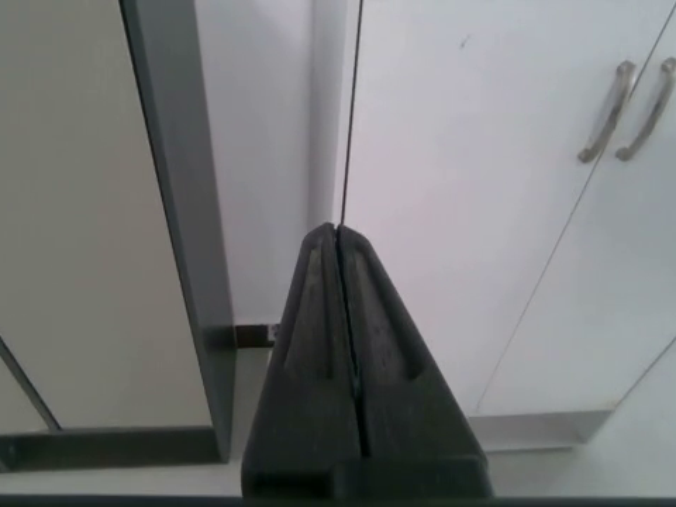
Query: What distance is there between the point at (24, 168) and the point at (518, 392)? Measure in metres. Number only.
Result: 0.639
Query: closer to camera: the point at (224, 221) or the point at (572, 314)?
Result: point at (572, 314)
Query: Camera-to-point at (538, 37) range? Measure in metres. Number only.
Result: 0.338
Query: camera to the point at (24, 168) distance pls
Measure in metres. Number only.
Result: 0.360
Query: How far away from the viewer does the point at (518, 392) sit? Measure in metres. Number only.
Result: 0.649
Query: Distance of the point at (27, 341) from the lens? Measure in metres. Number only.
Result: 0.484
Query: Tell me the distance from the viewpoint to the point at (51, 342). Measure in metres. Number only.
Result: 0.490
